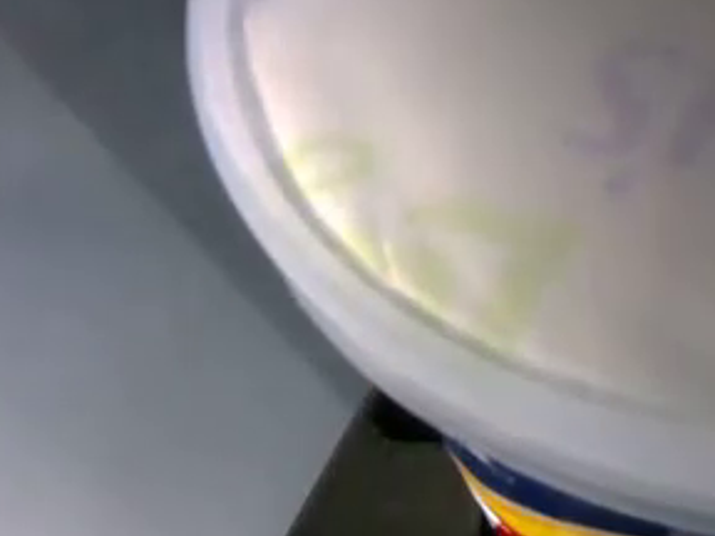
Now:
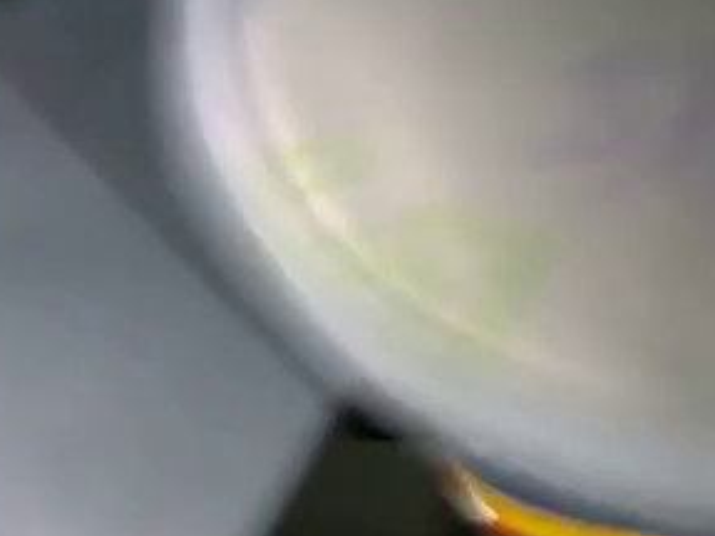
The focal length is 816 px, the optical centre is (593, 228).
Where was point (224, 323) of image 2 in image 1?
[212, 285]
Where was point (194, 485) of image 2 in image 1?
[177, 434]
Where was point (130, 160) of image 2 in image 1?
[127, 127]
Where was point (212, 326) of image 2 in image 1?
[200, 287]
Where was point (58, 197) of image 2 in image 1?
[55, 159]
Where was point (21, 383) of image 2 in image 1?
[13, 333]
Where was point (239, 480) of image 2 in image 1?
[220, 431]
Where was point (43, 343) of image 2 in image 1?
[36, 297]
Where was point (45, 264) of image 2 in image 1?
[41, 222]
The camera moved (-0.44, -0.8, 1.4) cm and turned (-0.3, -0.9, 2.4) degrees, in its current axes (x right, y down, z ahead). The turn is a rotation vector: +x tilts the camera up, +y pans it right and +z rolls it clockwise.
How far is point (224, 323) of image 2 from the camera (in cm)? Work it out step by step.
In image 1: (212, 285)
Lens distortion: small
With the camera's turn undone = (212, 285) rotated by (0.3, 0.9, -2.4) degrees = (230, 296)
Disparity in y = 296 - 323 = -27 px
Pixels from centre = 296 - 228 = 68 px
Depth = (focal length · move down - pixels from centre · move ahead) / disparity = (816 · (-0.8) - 68 · 1.4) / (-27) = (-652.8 - 95.2) / (-27) = -748 / (-27) = 27.7 cm
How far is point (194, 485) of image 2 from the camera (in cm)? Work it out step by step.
In image 1: (177, 434)
Lens distortion: small
With the camera's turn undone = (177, 434) rotated by (0.3, 0.9, -2.4) degrees = (202, 445)
Disparity in y = 445 - 485 = -40 px
Pixels from centre = 445 - 228 = 217 px
Depth = (focal length · move down - pixels from centre · move ahead) / disparity = (816 · (-0.8) - 217 · 1.4) / (-40) = (-652.8 - 303.8) / (-40) = -956.6 / (-40) = 23.9 cm
